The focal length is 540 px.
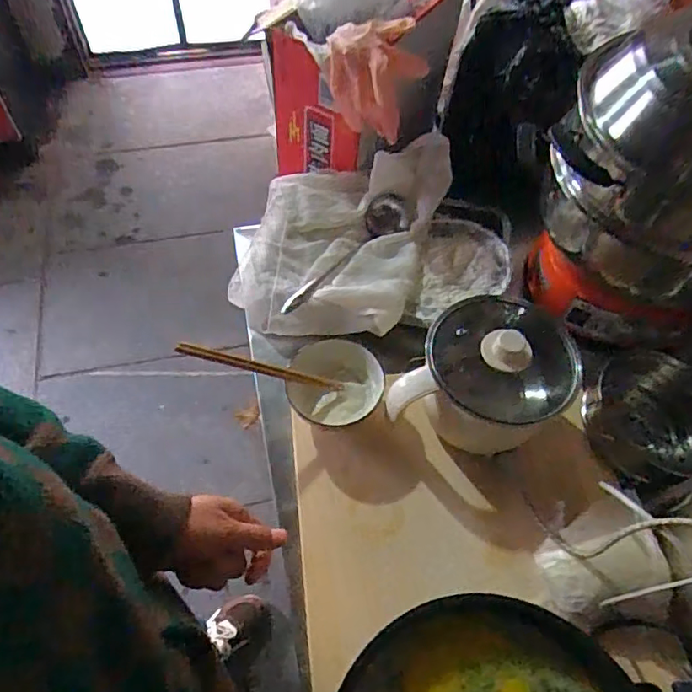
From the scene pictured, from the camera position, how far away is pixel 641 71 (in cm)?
61.4

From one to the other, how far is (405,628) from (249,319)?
44.5cm

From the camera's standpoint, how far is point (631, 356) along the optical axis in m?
0.712

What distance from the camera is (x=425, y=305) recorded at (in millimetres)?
794

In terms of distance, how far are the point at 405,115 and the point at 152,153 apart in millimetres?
1490

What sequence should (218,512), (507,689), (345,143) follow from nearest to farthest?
(218,512) < (507,689) < (345,143)

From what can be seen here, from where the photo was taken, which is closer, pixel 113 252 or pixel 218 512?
pixel 218 512

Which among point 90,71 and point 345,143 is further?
point 90,71

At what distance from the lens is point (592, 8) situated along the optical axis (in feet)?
2.890

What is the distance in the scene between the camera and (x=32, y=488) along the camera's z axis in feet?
0.808

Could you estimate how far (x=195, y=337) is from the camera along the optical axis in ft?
5.283

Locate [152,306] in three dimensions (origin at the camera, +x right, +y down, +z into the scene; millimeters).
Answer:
(-586, -120, 1633)

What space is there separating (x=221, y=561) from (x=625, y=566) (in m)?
0.415

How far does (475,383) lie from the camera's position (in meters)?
0.642

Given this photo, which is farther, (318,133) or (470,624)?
(318,133)

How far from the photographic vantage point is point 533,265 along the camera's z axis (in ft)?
2.730

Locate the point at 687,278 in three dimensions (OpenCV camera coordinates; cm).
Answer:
(40.3, -7.9, 65.8)

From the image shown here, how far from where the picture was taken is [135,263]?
5.565 feet

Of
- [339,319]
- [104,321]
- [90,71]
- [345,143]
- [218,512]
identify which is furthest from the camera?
[90,71]

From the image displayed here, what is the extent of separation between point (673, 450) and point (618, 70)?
466mm

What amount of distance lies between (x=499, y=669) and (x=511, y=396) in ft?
0.923

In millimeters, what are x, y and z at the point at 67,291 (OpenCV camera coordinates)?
(-868, -171, 1674)

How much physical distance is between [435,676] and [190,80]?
2199 millimetres
